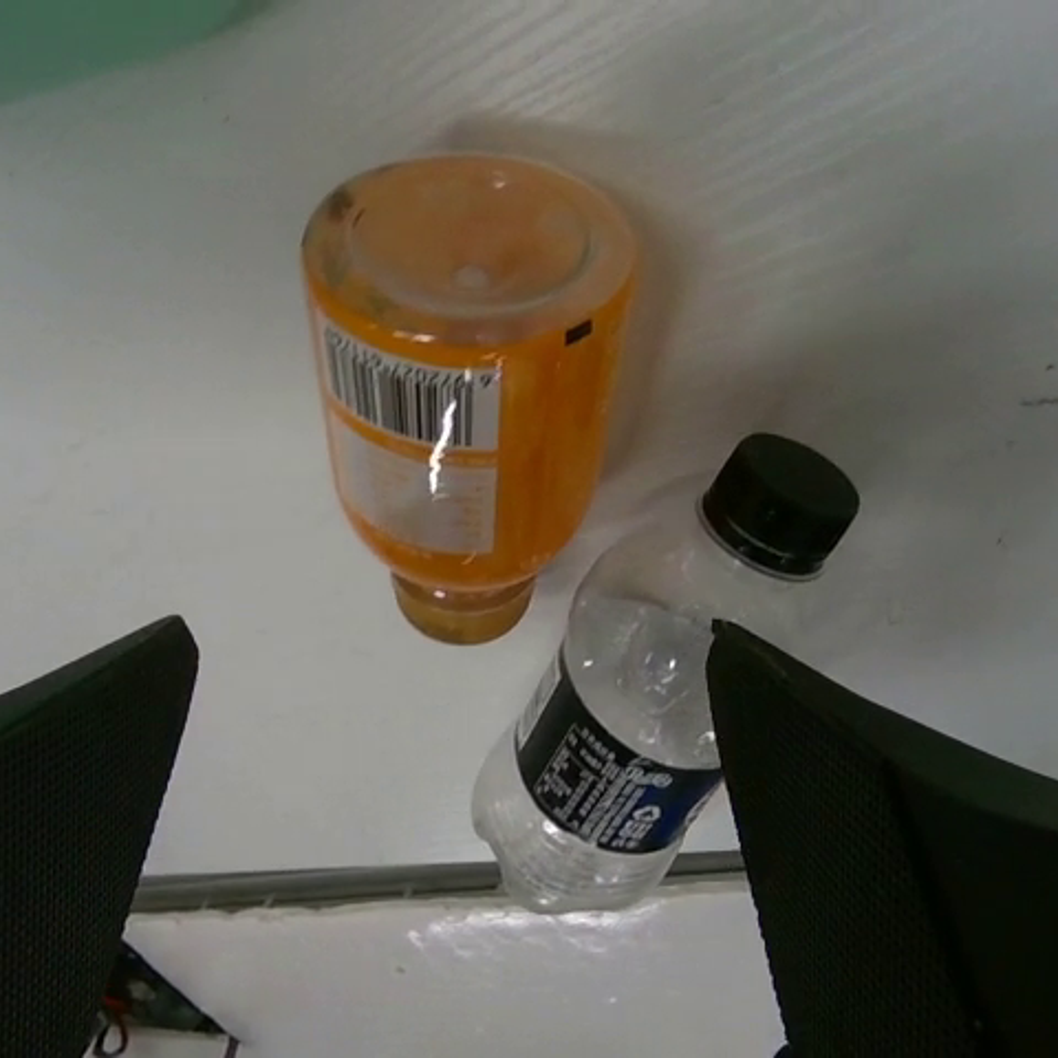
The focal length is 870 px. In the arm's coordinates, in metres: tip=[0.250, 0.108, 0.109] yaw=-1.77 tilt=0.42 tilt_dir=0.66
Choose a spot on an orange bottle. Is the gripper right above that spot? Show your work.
Orange bottle: pixel (468, 422)
Where the gripper would land: (512, 527)
Offset right in the image ≈ -0.007 m
Offset up in the image ≈ 0.027 m
Image right, in the arm's axes = (cos(yaw), sin(yaw)) = (cos(-1.77), sin(-1.77)) = (-0.198, -0.980)
Image up, in the arm's axes = (-sin(yaw), cos(yaw)) = (0.980, -0.198)
Move = offset right · image right + offset up · image up = -0.007 · (-0.198, -0.980) + 0.027 · (0.980, -0.198) = (0.028, 0.002) m
Target = tip + move = (0.250, 0.108) + (0.028, 0.002) = (0.278, 0.110) m
Distance to move = √(0.028² + 0.002²) = 0.028 m
Lined up (within 0.02 m)? 0.028 ≥ 0.02, so no
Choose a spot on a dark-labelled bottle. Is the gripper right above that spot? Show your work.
Dark-labelled bottle: pixel (640, 739)
Where the gripper would land: (512, 527)
Offset right in the image ≈ 0.032 m
Offset up in the image ≈ -0.058 m
Image right, in the arm's axes = (cos(yaw), sin(yaw)) = (cos(-1.77), sin(-1.77)) = (-0.198, -0.980)
Image up, in the arm's axes = (-sin(yaw), cos(yaw)) = (0.980, -0.198)
Move = offset right · image right + offset up · image up = 0.032 · (-0.198, -0.980) + (-0.058) · (0.980, -0.198) = (-0.063, -0.020) m
Target = tip + move = (0.250, 0.108) + (-0.063, -0.020) = (0.187, 0.088) m
Distance to move = √((-0.063)² + (-0.020)²) = 0.066 m
Lined up (within 0.02 m)? 0.066 ≥ 0.02, so no
